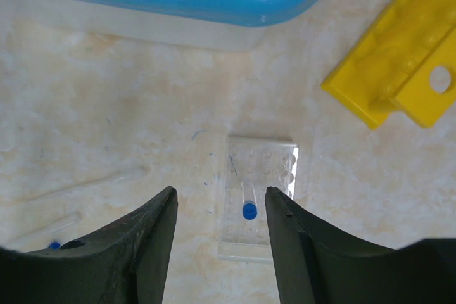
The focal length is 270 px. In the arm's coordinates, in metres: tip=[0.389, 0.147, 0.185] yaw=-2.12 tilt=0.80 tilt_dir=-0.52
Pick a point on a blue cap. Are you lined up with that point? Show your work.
Blue cap: at (249, 207)
Going straight down, the gripper lands at: (229, 162)
Gap right in the picture ≈ 0.019 m
Gap up in the picture ≈ -0.031 m
Picture right, in the arm's axes = (cos(yaw), sin(yaw)) = (cos(-2.12), sin(-2.12)) = (-0.522, -0.853)
Picture up, in the arm's axes = (-sin(yaw), cos(yaw)) = (0.853, -0.522)
Move = gap right · picture right + gap up · picture up = 0.019 · (-0.522, -0.853) + (-0.031) · (0.853, -0.522) = (-0.036, 0.000) m
New position = tip + move = (0.389, 0.147) + (-0.036, 0.000) = (0.353, 0.147) m
Length of the move = √((-0.036)² + 0.000²) = 0.036 m
Lined up (within 0.02 m)? 0.036 ≥ 0.02, so no
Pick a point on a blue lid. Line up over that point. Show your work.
Blue lid: at (246, 12)
Going straight down, the gripper lands at: (229, 162)
Gap right in the picture ≈ 0.011 m
Gap up in the picture ≈ 0.086 m
Picture right, in the arm's axes = (cos(yaw), sin(yaw)) = (cos(-2.12), sin(-2.12)) = (-0.522, -0.853)
Picture up, in the arm's axes = (-sin(yaw), cos(yaw)) = (0.853, -0.522)
Move = gap right · picture right + gap up · picture up = 0.011 · (-0.522, -0.853) + 0.086 · (0.853, -0.522) = (0.068, -0.054) m
New position = tip + move = (0.389, 0.147) + (0.068, -0.054) = (0.457, 0.093) m
Length of the move = √(0.068² + (-0.054)²) = 0.087 m
Lined up already (within 0.02 m)? 0.087 ≥ 0.02, so no
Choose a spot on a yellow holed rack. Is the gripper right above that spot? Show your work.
Yellow holed rack: at (378, 82)
Going straight down, the gripper lands at: (229, 162)
Gap right in the picture ≈ 0.158 m
Gap up in the picture ≈ 0.089 m
Picture right, in the arm's axes = (cos(yaw), sin(yaw)) = (cos(-2.12), sin(-2.12)) = (-0.522, -0.853)
Picture up, in the arm's axes = (-sin(yaw), cos(yaw)) = (0.853, -0.522)
Move = gap right · picture right + gap up · picture up = 0.158 · (-0.522, -0.853) + 0.089 · (0.853, -0.522) = (-0.007, -0.181) m
New position = tip + move = (0.389, 0.147) + (-0.007, -0.181) = (0.382, -0.034) m
Length of the move = √((-0.007)² + (-0.181)²) = 0.181 m
Lined up (within 0.02 m)? 0.181 ≥ 0.02, so no
